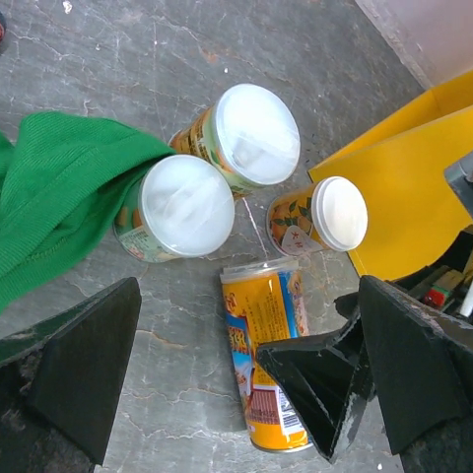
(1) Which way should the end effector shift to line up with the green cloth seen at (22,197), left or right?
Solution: Should be left.
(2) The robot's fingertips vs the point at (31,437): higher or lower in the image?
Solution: The robot's fingertips are higher in the image.
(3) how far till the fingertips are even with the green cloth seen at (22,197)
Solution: That'd be 0.08 meters.
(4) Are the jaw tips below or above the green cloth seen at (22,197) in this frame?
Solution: The jaw tips appear below the green cloth seen at (22,197) in the frame.
